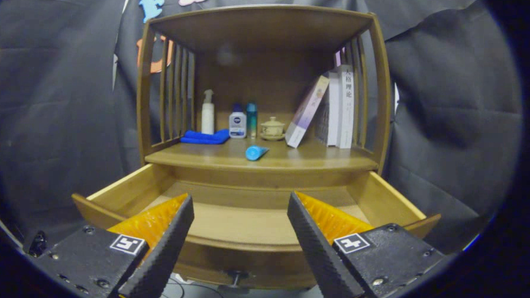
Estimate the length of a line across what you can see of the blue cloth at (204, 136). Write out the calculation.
Physical size ≈ 14.5 cm
Edges: (180, 138), (229, 136)
Size in the image = √((229 - 180)² + (138 - 136)²) = 49 px
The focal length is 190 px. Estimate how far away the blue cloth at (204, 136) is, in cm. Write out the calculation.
Distance = focal length · physical size / size in the image = 190 · 14.5 / 49 = 56.2 cm
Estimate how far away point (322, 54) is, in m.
0.645
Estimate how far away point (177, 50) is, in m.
0.724
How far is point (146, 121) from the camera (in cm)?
39.1
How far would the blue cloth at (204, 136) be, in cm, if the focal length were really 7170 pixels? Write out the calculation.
Distance = focal length · physical size / size in the image = 7170 · 14.5 / 49 = 2121.7 cm
